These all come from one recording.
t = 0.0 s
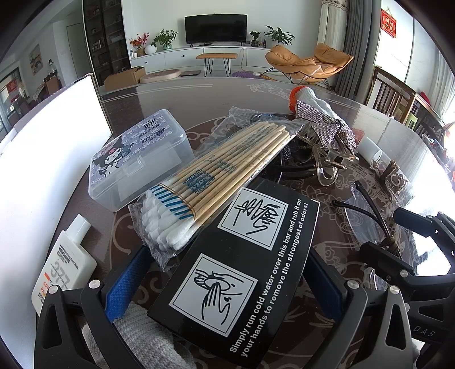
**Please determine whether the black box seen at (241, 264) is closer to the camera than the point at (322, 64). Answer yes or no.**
yes

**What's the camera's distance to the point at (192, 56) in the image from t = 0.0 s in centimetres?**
Somewhere near 193.3 cm.

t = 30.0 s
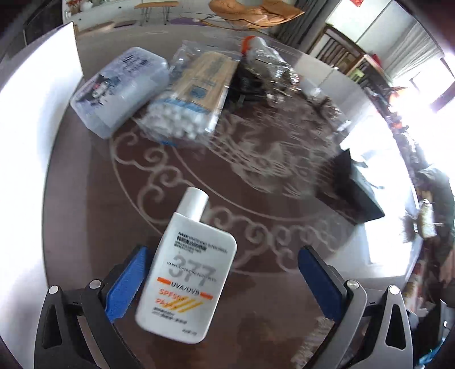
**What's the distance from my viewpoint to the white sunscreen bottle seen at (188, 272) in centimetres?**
The depth is 9.4 cm.

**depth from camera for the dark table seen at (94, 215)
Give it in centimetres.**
Approximately 11.0 cm.

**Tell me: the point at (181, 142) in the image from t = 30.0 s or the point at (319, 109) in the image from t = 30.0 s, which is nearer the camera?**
The point at (181, 142) in the image from t = 30.0 s is closest.

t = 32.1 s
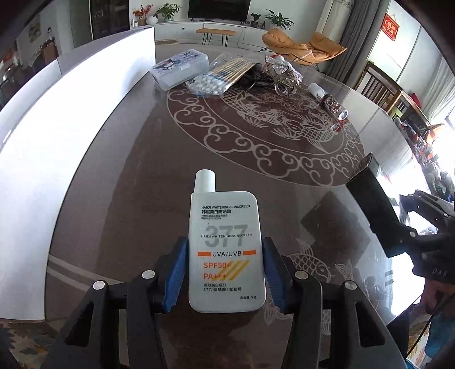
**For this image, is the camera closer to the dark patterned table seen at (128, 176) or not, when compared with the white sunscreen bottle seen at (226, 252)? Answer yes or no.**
no

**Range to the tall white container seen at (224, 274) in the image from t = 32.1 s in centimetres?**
Estimated at 10.2 cm.

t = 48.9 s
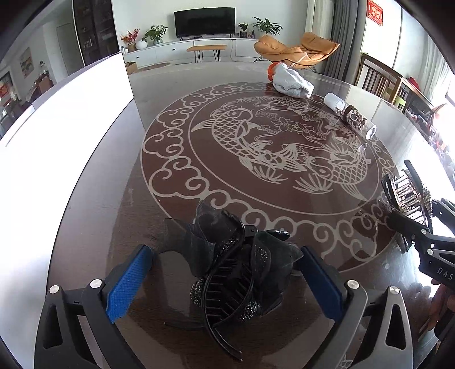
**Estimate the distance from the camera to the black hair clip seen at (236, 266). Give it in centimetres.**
Roughly 8.7 cm from the viewpoint.

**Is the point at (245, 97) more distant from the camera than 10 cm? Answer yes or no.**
yes

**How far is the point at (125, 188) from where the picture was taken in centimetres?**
14.0 cm, roughly.

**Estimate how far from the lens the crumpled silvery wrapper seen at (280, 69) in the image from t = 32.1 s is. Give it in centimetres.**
Approximately 23.5 cm.

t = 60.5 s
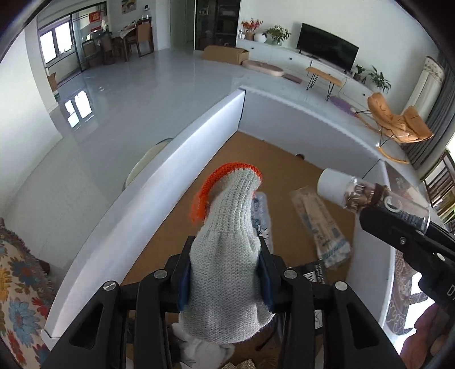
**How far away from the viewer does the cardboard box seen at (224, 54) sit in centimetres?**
198.2 cm.

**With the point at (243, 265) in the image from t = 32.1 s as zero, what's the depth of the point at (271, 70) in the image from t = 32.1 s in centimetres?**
It's 13.3 cm deeper.

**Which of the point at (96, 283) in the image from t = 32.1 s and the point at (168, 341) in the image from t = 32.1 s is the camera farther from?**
The point at (168, 341) in the image from t = 32.1 s is the more distant one.

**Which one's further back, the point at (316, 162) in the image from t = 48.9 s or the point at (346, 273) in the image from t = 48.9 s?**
The point at (316, 162) in the image from t = 48.9 s lies farther out.

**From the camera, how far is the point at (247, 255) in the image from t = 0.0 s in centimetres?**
Looks like 8.7 cm.

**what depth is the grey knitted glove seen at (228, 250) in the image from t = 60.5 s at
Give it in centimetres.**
The camera is 9.2 cm from the grey knitted glove seen at (228, 250) in the image from t = 60.5 s.

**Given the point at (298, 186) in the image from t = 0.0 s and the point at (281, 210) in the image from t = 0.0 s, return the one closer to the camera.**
It's the point at (281, 210) in the image from t = 0.0 s.

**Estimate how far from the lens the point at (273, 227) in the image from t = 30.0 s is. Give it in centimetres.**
That's 14.6 cm.

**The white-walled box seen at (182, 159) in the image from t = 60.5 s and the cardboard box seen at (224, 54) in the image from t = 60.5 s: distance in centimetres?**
Estimated: 267.3 cm.

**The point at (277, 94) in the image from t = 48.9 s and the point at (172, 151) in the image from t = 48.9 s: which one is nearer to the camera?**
It looks like the point at (172, 151) in the image from t = 48.9 s is nearer.

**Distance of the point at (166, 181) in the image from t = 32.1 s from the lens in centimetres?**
Maybe 15.4 cm.

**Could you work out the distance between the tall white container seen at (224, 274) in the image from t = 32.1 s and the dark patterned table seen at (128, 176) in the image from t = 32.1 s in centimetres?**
Close to 12.4 cm.

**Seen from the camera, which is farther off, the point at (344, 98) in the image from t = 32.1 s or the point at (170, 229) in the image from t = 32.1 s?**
The point at (344, 98) in the image from t = 32.1 s is deeper.

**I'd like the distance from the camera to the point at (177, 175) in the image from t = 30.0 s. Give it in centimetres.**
Roughly 13.9 cm.

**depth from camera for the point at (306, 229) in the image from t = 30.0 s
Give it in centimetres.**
Around 15.6 cm.

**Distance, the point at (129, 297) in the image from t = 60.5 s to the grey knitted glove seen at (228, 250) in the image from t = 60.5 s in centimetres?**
Just about 5.7 cm.

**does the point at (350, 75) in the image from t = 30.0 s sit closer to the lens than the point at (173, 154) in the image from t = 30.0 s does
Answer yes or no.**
no

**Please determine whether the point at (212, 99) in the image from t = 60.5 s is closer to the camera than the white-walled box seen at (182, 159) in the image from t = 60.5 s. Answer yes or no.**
no

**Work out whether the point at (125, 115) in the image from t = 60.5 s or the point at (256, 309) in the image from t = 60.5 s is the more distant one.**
It would be the point at (125, 115) in the image from t = 60.5 s.

